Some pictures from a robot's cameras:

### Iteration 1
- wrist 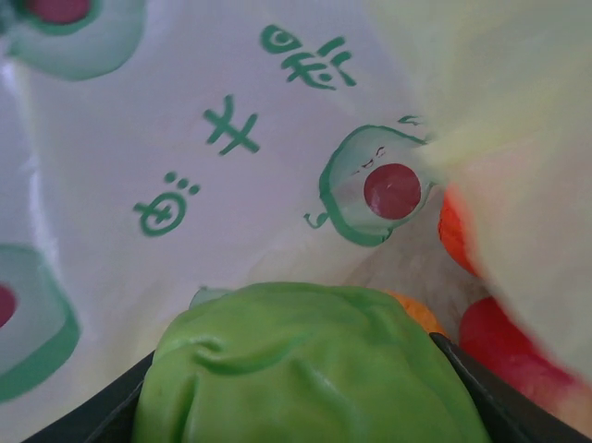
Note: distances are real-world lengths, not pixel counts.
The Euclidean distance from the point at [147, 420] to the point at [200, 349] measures seventeen millimetres.

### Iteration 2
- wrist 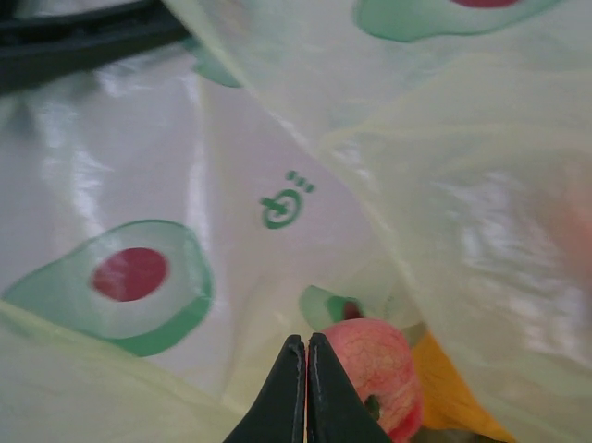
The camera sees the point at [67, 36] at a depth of ninety millimetres.
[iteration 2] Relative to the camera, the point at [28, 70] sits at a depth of ninety-three millimetres.
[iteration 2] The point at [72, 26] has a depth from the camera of eighty-nine millimetres.
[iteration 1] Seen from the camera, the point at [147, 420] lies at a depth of sixty-seven millimetres.
